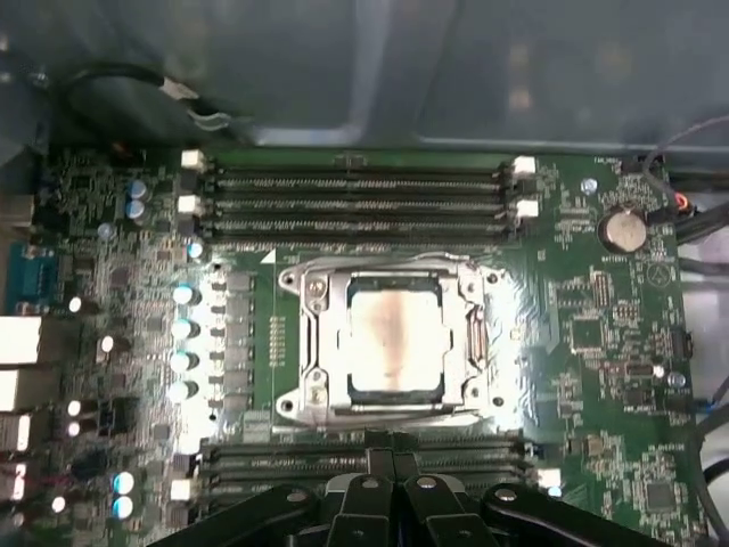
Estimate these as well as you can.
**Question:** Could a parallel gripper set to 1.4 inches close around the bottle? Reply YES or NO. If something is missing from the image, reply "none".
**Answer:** none

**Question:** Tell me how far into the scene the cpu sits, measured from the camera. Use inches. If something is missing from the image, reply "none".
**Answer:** 7.8

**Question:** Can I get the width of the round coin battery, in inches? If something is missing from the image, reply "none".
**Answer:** 0.9

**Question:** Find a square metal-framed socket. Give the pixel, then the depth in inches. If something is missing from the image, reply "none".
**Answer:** (309, 354), 7.9 inches

